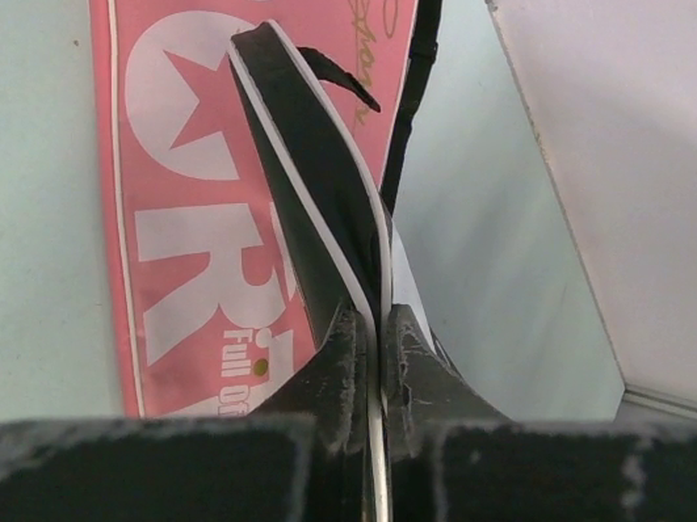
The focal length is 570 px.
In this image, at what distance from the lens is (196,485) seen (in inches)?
1.28

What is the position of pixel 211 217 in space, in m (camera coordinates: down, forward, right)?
(-0.025, 0.327, -0.077)

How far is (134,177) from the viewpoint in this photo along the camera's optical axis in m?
0.299

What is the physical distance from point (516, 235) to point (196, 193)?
0.419 metres

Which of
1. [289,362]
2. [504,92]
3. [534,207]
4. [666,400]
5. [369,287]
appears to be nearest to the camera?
[369,287]

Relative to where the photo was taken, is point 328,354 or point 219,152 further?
point 219,152

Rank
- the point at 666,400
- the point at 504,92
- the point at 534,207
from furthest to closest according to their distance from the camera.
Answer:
the point at 666,400, the point at 534,207, the point at 504,92

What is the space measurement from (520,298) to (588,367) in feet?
0.924

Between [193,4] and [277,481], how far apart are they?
0.311 metres

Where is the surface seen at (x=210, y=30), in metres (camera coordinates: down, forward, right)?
(-0.124, 0.305, -0.073)

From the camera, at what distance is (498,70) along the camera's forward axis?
55.9cm

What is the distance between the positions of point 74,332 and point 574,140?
0.548 metres

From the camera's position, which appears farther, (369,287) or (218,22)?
(218,22)

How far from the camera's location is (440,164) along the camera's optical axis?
0.511 metres

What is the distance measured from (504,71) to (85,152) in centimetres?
42.5

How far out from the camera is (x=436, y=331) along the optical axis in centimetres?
54.3

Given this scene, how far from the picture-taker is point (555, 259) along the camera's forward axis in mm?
718

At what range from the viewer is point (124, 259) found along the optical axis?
1.002ft

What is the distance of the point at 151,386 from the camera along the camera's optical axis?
0.323m

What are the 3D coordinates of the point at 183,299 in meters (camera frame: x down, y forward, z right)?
(0.022, 0.327, -0.093)

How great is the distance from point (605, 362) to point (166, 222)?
817 millimetres

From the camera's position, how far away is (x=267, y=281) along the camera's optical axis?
0.356 m

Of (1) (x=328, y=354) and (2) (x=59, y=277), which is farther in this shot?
(2) (x=59, y=277)
